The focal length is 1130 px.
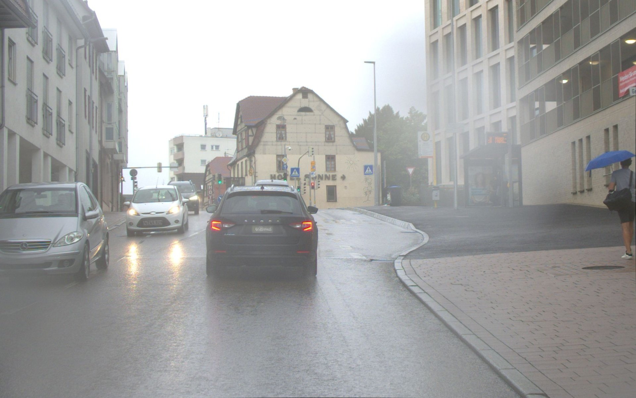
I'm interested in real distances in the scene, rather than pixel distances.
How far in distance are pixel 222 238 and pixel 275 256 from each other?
85 cm

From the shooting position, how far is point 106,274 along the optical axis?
18784mm

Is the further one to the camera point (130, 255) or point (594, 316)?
point (130, 255)

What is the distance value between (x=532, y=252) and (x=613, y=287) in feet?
24.0

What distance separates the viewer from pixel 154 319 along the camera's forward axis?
12659 millimetres

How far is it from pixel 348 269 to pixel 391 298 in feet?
15.9

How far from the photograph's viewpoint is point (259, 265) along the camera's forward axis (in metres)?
17.1

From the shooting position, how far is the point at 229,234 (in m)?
17.0

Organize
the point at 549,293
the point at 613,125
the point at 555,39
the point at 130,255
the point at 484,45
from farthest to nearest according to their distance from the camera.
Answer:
the point at 484,45 → the point at 555,39 → the point at 613,125 → the point at 130,255 → the point at 549,293

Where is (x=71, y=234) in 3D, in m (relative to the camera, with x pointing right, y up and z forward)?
(-3.88, -0.63, 18.01)

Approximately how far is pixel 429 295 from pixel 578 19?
4021 centimetres

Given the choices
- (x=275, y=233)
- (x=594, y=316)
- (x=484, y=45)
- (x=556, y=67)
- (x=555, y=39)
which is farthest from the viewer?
(x=484, y=45)

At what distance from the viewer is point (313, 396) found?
8.15 meters

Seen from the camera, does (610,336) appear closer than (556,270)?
Yes

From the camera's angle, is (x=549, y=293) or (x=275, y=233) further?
(x=275, y=233)

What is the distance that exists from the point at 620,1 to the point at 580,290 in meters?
30.2

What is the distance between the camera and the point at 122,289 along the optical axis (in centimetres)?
1628

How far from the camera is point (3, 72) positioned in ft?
107

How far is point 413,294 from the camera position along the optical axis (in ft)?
50.9

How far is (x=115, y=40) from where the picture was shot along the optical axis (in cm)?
5786

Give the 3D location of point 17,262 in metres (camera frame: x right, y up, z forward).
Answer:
(-4.71, -1.05, 17.89)

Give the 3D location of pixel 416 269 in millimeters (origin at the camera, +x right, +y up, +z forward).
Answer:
(1736, -1271, 19551)

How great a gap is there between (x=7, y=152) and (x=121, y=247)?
43.2ft
